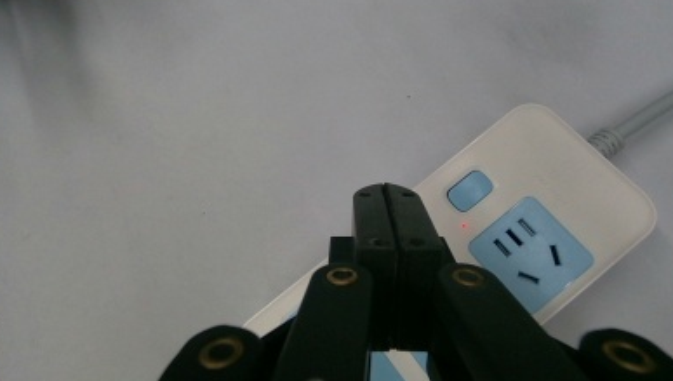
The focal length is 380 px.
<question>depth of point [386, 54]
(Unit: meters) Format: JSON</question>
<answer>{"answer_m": 0.211}</answer>
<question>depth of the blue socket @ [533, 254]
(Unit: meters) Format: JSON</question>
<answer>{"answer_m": 0.143}</answer>
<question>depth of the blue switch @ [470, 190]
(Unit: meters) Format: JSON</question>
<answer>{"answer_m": 0.154}</answer>
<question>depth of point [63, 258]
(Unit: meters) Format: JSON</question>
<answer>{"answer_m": 0.213}</answer>
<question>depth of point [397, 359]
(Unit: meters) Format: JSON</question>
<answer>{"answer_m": 0.141}</answer>
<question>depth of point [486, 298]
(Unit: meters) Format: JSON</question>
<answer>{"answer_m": 0.065}</answer>
